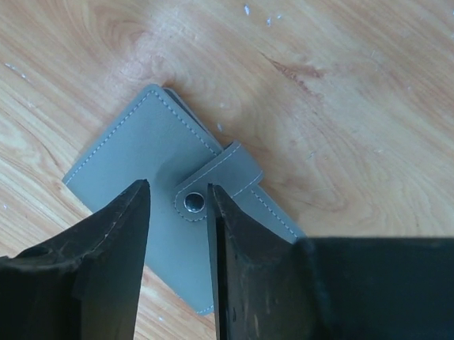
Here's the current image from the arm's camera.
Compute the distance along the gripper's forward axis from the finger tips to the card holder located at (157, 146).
1.8 centimeters.
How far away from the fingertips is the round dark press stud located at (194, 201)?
1.3 centimeters.
